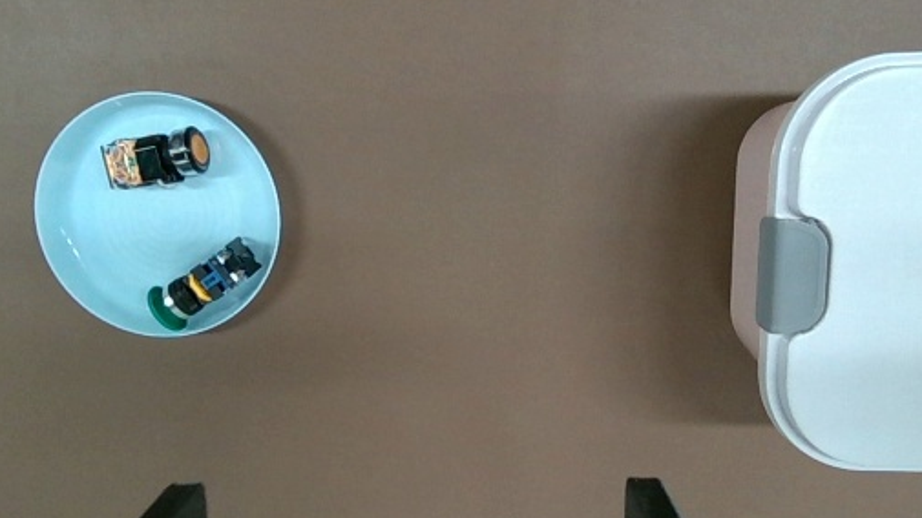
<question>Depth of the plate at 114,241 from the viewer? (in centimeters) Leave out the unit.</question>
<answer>54.4</answer>
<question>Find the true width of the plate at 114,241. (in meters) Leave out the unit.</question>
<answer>0.184</answer>
